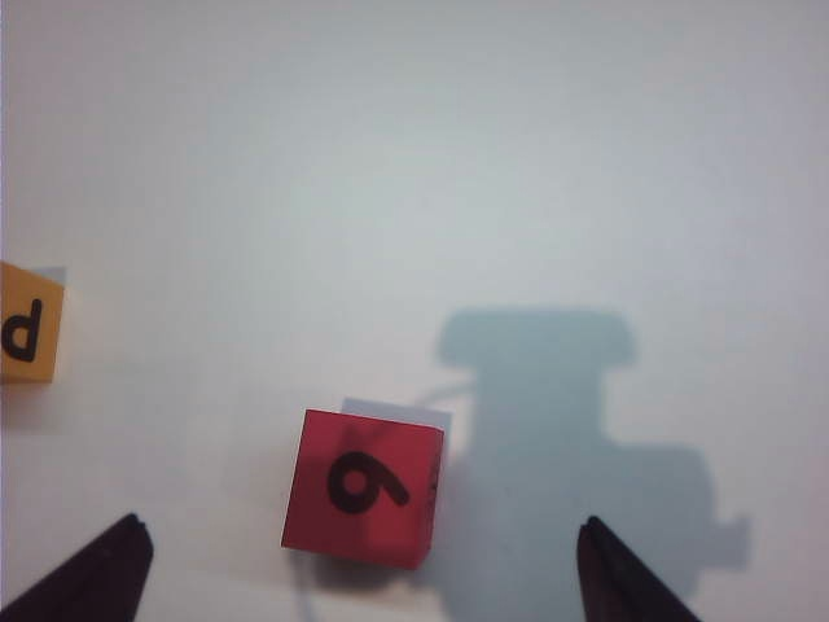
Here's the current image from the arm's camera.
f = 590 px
The gap from the gripper tips to the red foam letter block located at (x=364, y=491) is around 127 mm.
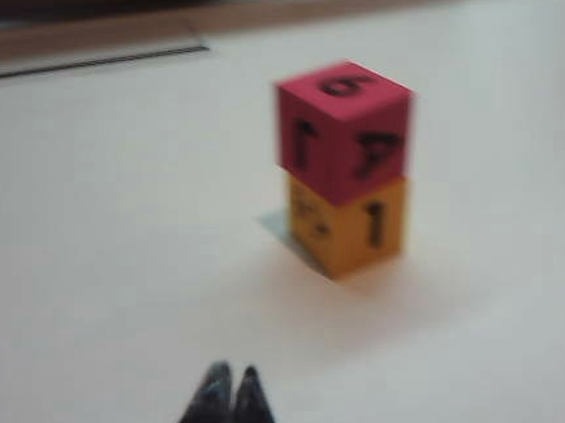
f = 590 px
The gap from the gripper tips to the red foam letter block located at (x=341, y=121) is around 188 mm.
